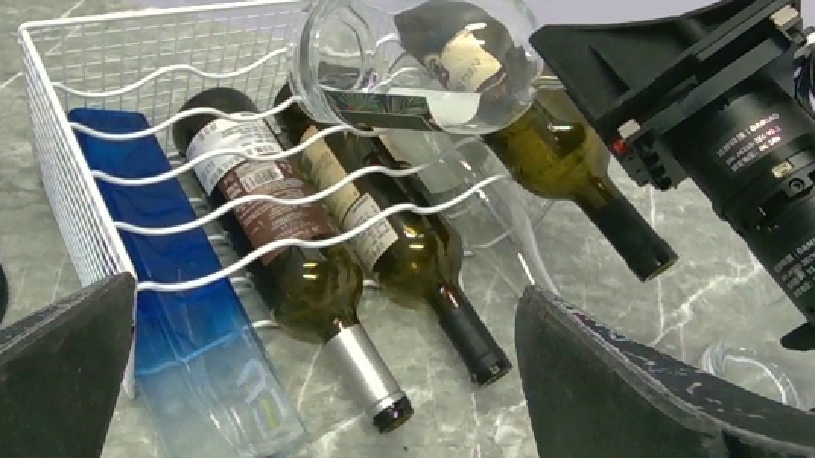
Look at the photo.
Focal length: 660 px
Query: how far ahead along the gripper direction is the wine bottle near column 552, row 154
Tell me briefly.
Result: Something like 24.8 cm.
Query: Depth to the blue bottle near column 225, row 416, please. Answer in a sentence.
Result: It's 36.6 cm away.
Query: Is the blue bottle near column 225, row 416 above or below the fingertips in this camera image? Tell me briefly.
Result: The blue bottle near column 225, row 416 appears below the fingertips in the camera image.
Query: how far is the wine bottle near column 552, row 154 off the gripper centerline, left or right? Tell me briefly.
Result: 14.7 cm to the right.
